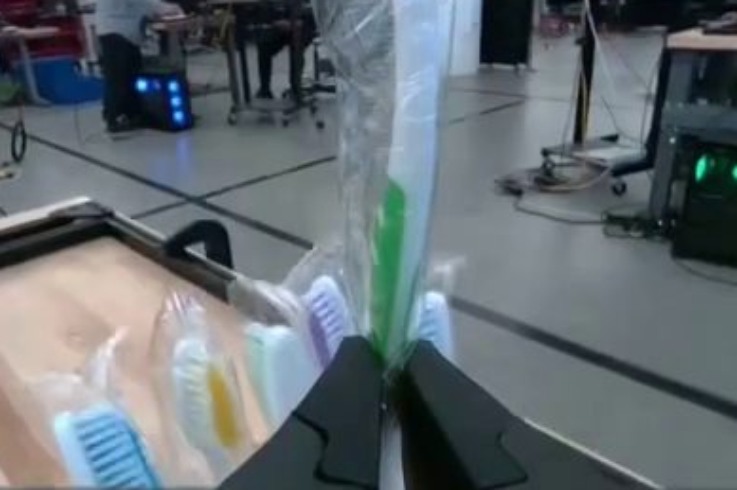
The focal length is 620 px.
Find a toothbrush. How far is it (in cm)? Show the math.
Pixel: (107, 456)
Opposite edges: (67, 465), (142, 440)
Size in the image = sqrt((142 - 67)**2 + (465 - 440)**2) = 79 px
Real size ~ 1.7 cm
Distance = focal length * real size / size in the image = 620 * 1.7 / 79 = 13.3 cm
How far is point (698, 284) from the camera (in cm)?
234.5
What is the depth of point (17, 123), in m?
5.083
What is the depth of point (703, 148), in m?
2.426
